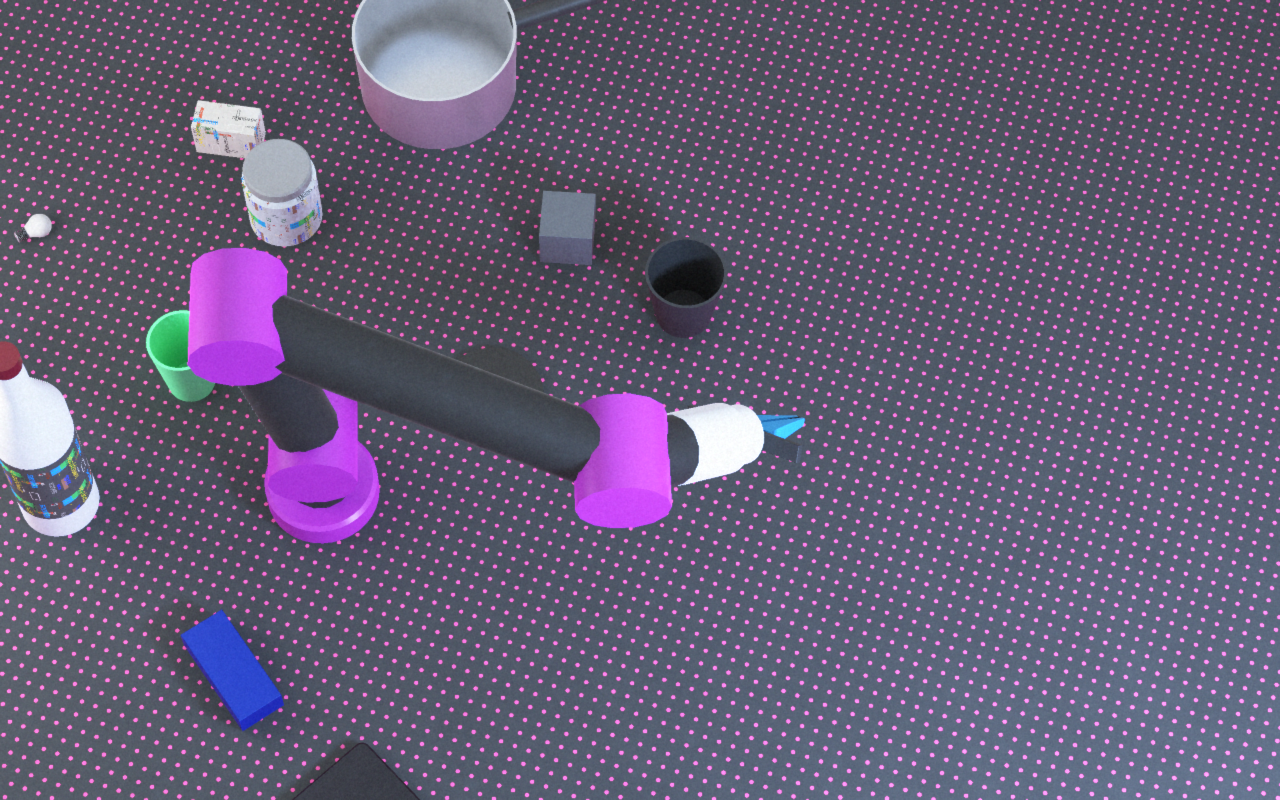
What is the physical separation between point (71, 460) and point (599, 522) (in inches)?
20.69

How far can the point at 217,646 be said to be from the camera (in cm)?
260.1

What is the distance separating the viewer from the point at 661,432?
239.6 centimetres

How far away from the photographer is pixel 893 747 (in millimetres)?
2595

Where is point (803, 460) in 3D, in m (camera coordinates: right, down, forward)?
(0.162, 0.060, 2.730)

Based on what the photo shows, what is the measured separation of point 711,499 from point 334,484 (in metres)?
0.379

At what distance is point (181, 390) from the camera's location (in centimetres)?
272.0

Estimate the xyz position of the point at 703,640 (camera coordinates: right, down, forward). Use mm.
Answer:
(61, 231, 2641)

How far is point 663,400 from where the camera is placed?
2758 mm

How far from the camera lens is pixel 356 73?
2930mm

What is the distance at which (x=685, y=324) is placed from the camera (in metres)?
2.754

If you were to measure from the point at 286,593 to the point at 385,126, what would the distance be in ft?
1.740

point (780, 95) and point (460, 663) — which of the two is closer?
point (460, 663)

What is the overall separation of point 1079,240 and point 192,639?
39.07 inches

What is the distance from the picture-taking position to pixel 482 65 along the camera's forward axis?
293.3 cm

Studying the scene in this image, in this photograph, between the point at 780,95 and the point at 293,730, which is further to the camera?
the point at 780,95

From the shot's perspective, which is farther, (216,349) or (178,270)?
(178,270)
